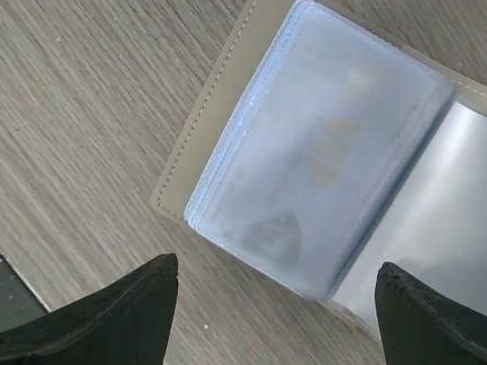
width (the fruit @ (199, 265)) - no fruit in view
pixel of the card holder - (325, 164)
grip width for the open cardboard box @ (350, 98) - not in the image
